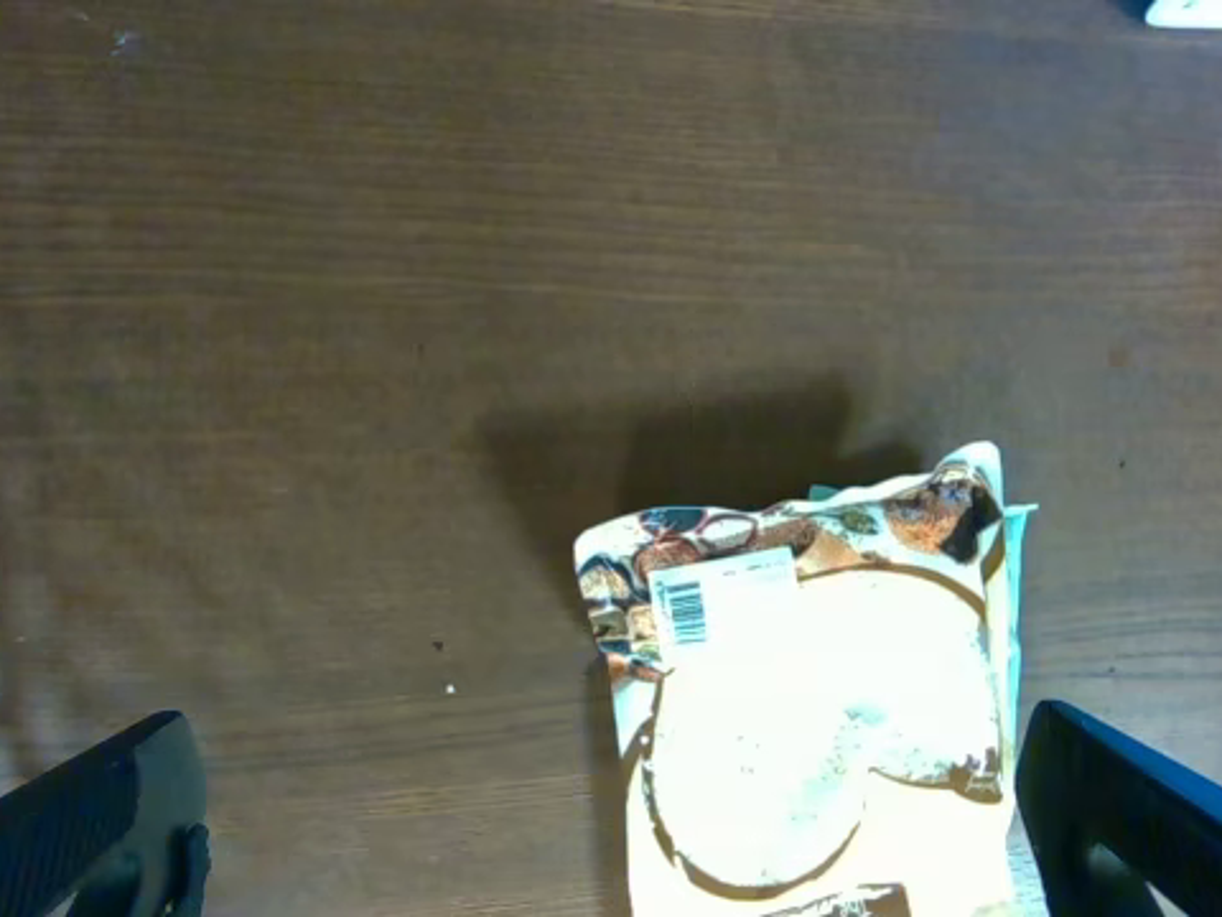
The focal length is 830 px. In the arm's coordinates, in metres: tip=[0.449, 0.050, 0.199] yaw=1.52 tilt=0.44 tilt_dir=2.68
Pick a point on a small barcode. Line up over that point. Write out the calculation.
Small barcode: at (683, 594)
Spot straight below the gripper: (504, 523)
Offset right in the picture ≈ 0.057 m
Offset up in the picture ≈ -0.020 m
Picture right, in the arm's axes = (cos(yaw), sin(yaw)) = (cos(1.52), sin(1.52)) = (0.051, 0.999)
Picture up, in the arm's axes = (-sin(yaw), cos(yaw)) = (-0.999, 0.051)
Move = offset right * picture right + offset up * picture up = 0.057 * (0.051, 0.999) + (-0.020) * (-0.999, 0.051) = (0.023, 0.056) m
Goal = tip + move = (0.449, 0.050) + (0.023, 0.056) = (0.472, 0.106) m
Distance to move = sqrt(0.023^2 + 0.056^2) = 0.061 m
Lined up already (within 0.02 m)? 0.061 >= 0.02, so no
